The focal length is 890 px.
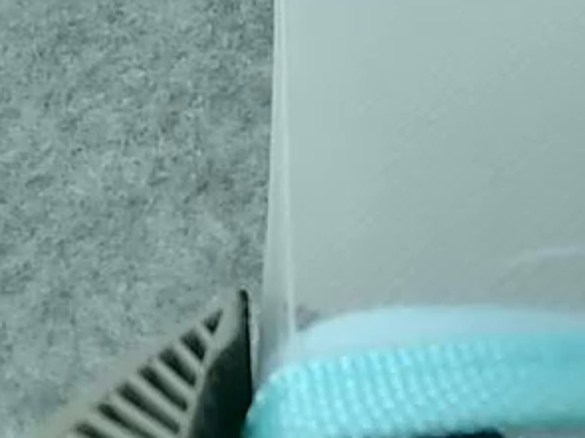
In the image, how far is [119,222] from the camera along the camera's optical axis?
21.0cm

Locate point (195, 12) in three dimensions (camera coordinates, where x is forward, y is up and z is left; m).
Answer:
(0.235, 0.054, 0.026)

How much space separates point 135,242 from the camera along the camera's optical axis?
0.679 feet

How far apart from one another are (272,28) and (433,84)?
0.056 metres

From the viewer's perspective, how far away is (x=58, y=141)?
22.6 cm

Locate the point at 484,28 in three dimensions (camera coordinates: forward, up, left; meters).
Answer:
(0.191, 0.041, -0.042)

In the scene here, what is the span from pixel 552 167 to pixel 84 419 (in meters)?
0.109

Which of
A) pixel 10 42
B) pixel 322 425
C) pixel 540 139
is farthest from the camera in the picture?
pixel 10 42

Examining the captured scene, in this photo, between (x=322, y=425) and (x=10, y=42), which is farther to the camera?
(x=10, y=42)

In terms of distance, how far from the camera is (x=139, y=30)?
23.7 centimetres

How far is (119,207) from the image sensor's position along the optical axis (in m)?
0.212

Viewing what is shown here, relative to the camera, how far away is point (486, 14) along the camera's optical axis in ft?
0.631

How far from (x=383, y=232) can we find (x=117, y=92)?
9.4 cm

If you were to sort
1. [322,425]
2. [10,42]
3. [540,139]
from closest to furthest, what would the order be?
[322,425] < [540,139] < [10,42]

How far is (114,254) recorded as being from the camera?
0.680 feet

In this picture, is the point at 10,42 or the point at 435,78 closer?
the point at 435,78

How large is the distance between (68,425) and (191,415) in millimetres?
12

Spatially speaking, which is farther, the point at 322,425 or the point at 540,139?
the point at 540,139

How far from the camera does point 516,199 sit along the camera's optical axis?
0.168 m

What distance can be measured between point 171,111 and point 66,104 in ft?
0.096

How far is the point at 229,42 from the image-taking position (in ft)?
0.746

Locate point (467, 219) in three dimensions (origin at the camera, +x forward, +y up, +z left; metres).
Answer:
(0.167, 0.000, -0.033)
